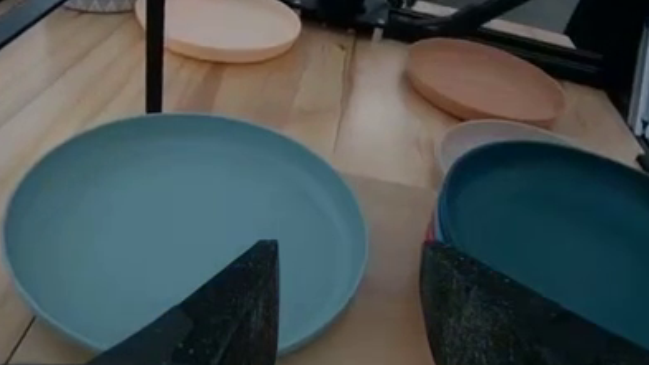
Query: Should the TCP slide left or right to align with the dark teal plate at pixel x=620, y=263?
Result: Right.
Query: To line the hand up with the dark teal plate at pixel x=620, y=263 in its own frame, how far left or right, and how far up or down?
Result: 16.8 cm right, 9.6 cm down.
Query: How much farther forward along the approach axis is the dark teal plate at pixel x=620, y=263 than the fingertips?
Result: 17.4 cm.
